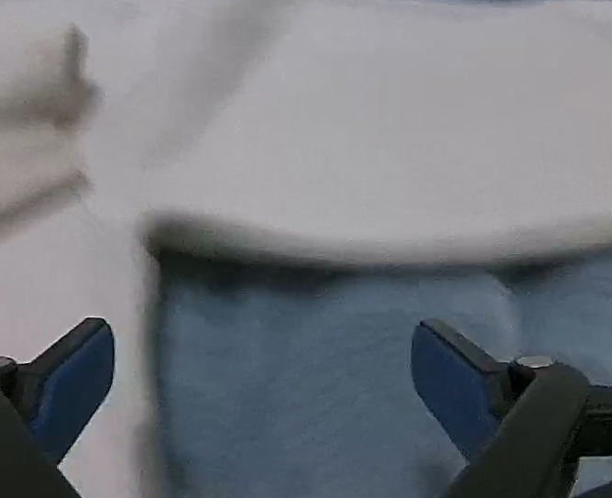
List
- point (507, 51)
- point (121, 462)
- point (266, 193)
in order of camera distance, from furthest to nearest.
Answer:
point (507, 51), point (266, 193), point (121, 462)

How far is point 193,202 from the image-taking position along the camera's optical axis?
23.5 cm

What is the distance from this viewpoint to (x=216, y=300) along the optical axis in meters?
0.230

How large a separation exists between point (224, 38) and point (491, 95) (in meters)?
0.128

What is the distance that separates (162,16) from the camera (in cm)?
35.4

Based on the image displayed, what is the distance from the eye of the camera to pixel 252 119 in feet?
0.917

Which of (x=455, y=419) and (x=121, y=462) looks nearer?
(x=455, y=419)

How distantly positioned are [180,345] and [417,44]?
184 millimetres

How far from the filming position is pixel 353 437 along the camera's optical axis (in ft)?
0.669

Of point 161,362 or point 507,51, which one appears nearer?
point 161,362

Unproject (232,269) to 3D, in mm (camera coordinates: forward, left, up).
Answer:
(236, 25, -7)

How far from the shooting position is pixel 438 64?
0.303m

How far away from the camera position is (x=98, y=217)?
0.255 m

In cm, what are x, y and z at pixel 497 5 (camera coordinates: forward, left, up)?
(36.5, -11.0, 13.5)

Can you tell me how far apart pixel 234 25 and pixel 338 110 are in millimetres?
81

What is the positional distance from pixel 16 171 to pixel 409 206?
163mm

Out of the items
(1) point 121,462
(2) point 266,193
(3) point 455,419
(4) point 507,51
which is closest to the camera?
(3) point 455,419

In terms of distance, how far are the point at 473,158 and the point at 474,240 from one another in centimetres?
4.3

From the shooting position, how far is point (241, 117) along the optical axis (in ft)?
0.925

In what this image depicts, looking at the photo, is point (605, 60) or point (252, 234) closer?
point (252, 234)

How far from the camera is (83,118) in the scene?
299 millimetres

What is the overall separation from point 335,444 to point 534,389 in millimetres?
122

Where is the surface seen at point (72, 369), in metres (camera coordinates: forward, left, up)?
(0.107, 0.037, -0.020)
